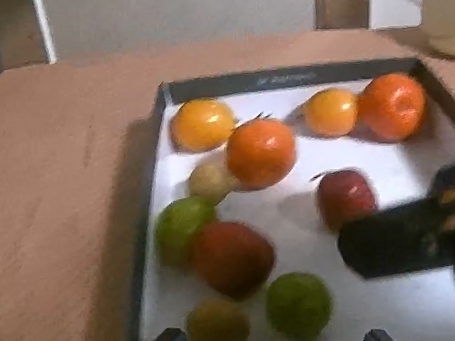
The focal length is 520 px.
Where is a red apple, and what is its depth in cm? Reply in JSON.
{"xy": [346, 197], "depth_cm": 24.1}
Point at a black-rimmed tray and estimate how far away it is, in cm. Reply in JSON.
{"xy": [157, 177], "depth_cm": 26.6}
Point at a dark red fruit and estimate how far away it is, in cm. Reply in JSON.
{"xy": [233, 258], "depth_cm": 21.2}
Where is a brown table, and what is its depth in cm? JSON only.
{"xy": [2, 216], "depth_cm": 28.6}
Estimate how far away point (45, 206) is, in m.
0.291
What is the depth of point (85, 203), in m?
0.290
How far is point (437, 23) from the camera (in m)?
0.403
